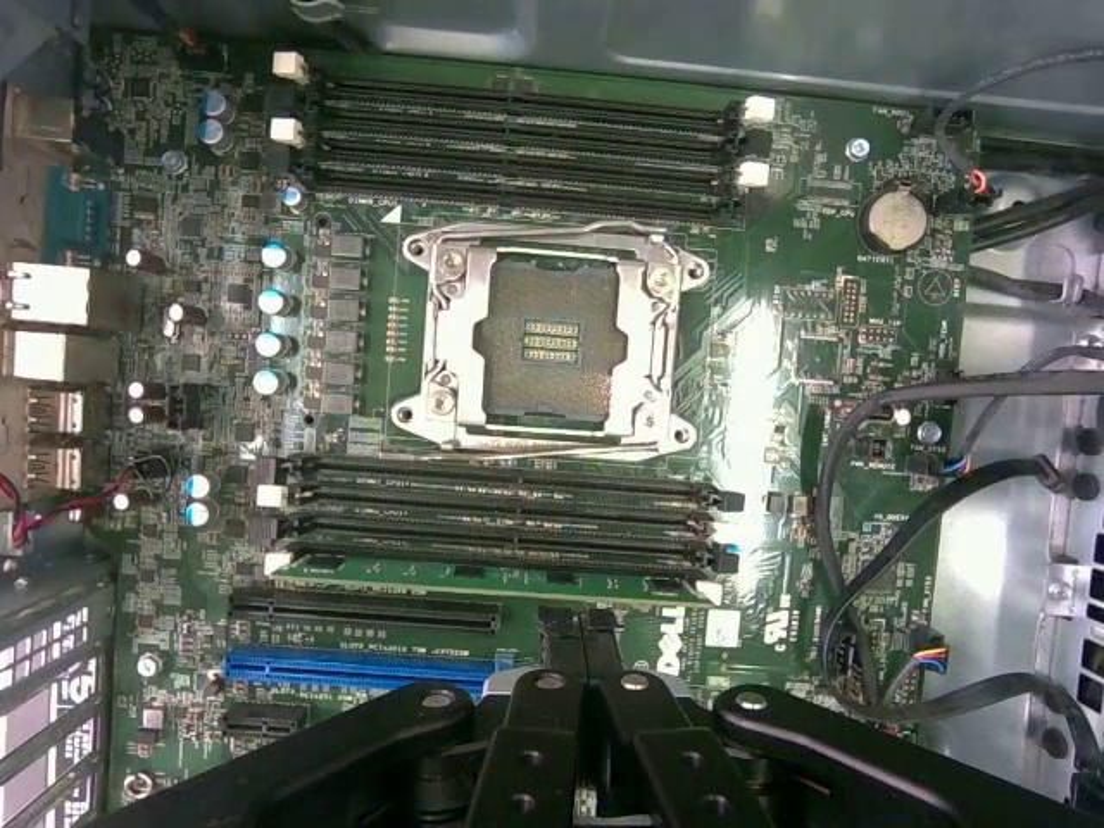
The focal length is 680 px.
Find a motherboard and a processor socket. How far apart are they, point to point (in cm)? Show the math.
Motherboard: pixel (495, 345), depth: about 22.7 cm
Processor socket: pixel (549, 319), depth: about 22.8 cm
Gap across the image: about 2.0 cm
Depth gap = 22.8 - 22.7 = 0.1 cm
Straight-line distance = sqrt(gap across the image^2 + depth gap^2) = sqrt(2.0^2 + 0.1^2) = 2.0 cm
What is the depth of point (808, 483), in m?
0.24
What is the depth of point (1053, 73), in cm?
20.1
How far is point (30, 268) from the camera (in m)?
0.20
